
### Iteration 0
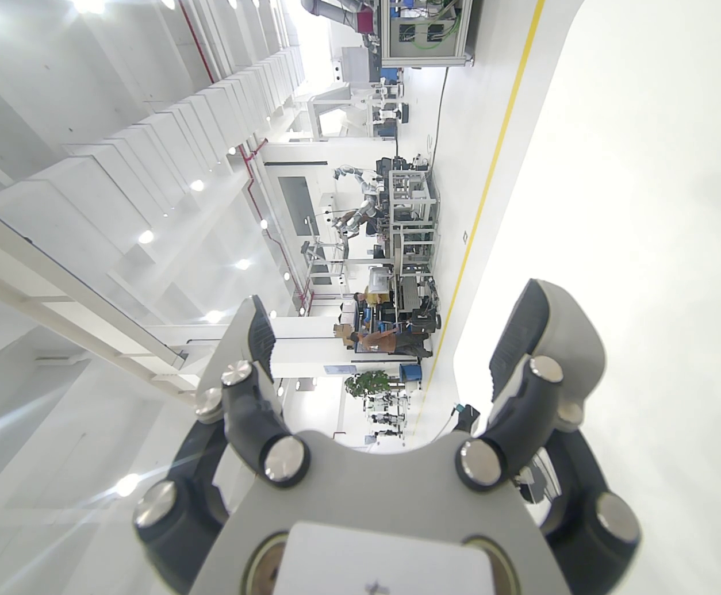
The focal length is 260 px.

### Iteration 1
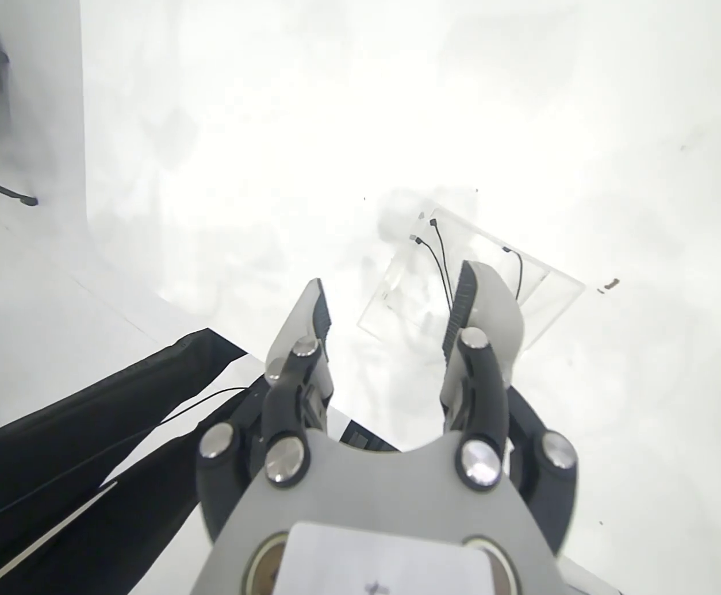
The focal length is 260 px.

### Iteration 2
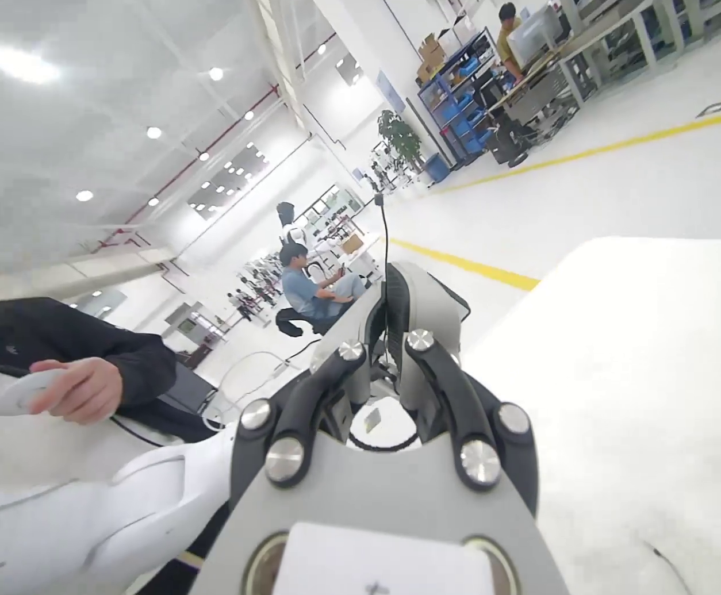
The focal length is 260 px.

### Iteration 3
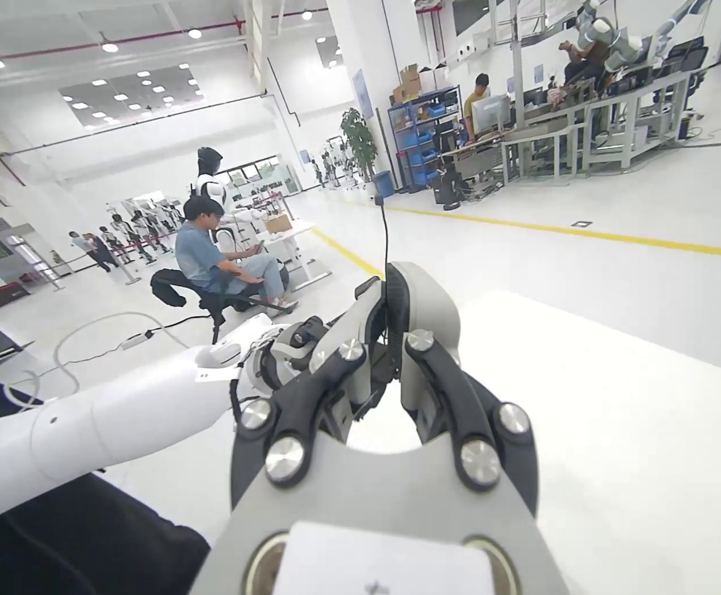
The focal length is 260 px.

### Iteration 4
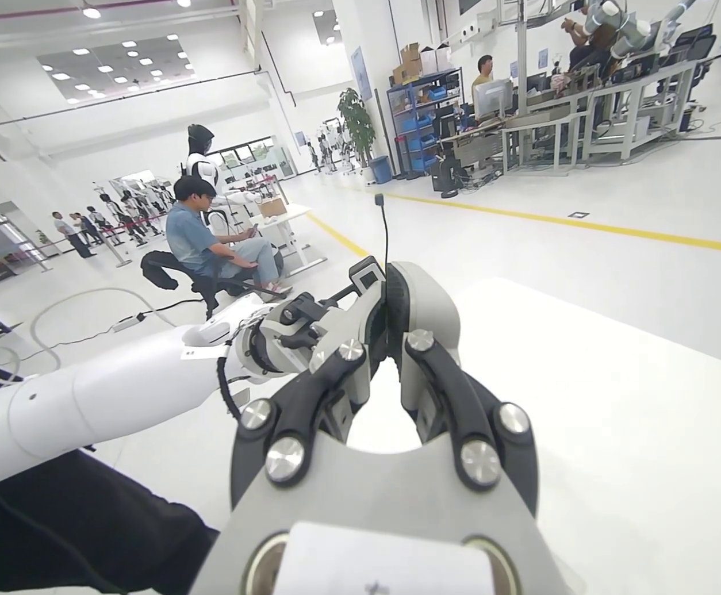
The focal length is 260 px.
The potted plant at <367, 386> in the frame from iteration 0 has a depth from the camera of 6.40 meters.
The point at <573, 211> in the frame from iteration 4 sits 2.15 meters from the camera.
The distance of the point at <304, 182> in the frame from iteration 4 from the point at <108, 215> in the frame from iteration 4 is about 3.87 meters.
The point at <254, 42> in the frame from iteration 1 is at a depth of 0.18 meters.
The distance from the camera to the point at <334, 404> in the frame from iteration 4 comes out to 0.08 meters.
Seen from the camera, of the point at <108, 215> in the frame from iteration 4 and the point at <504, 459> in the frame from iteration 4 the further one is the point at <108, 215> in the frame from iteration 4.
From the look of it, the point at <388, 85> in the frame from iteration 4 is 4.49 meters from the camera.
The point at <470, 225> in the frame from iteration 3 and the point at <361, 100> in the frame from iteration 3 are 3.91 meters apart.
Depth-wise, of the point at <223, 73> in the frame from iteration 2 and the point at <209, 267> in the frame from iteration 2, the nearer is the point at <223, 73> in the frame from iteration 2.
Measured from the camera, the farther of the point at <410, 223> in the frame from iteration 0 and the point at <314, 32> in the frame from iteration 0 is the point at <314, 32> in the frame from iteration 0.
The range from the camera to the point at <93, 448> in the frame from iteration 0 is 4.52 meters.
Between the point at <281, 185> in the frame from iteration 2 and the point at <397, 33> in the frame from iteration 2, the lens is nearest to the point at <397, 33> in the frame from iteration 2.
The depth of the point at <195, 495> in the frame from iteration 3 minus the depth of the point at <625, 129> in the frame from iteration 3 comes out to -1.10 meters.
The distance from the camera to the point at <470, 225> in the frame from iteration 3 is 2.91 meters.
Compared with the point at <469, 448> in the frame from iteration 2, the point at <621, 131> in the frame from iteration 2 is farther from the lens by 1.86 meters.
